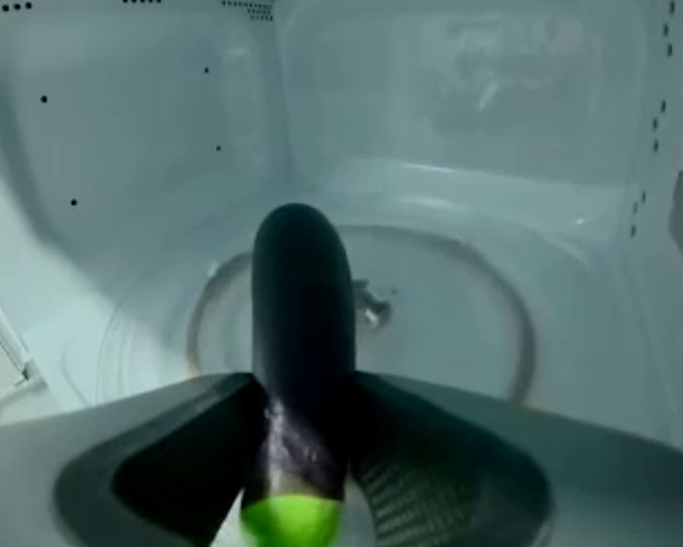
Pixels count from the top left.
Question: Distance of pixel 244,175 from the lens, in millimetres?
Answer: 276 mm

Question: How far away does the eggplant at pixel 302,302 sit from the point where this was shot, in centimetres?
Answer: 11.5 cm

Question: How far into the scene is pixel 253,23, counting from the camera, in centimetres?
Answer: 21.8 cm

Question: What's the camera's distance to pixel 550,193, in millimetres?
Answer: 228 mm

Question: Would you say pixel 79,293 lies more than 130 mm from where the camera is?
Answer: yes

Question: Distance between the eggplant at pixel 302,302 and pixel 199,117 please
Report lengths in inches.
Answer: 7.6 in

